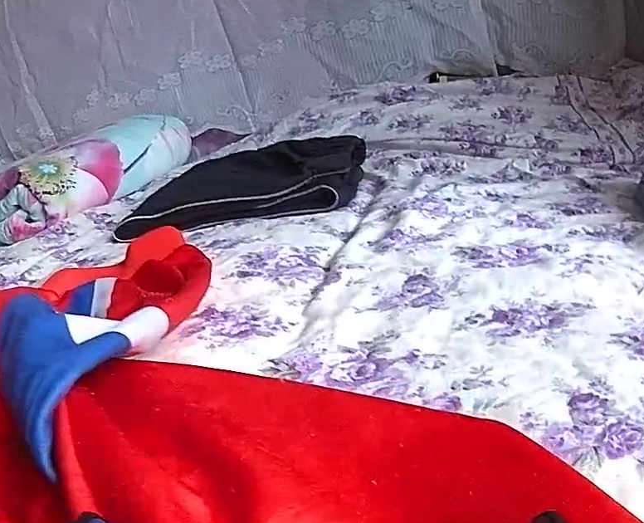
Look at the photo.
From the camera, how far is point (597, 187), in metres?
That's 0.506 metres.
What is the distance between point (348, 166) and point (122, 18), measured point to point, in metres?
Roughly 0.714 metres.
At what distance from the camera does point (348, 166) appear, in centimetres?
Point (348, 166) sits about 54.6 centimetres away.
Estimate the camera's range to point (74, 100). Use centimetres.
It's roughly 100.6 centimetres from the lens.
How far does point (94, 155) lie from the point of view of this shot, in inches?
Depth: 29.0 inches.
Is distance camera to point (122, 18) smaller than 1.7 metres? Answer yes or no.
Yes.
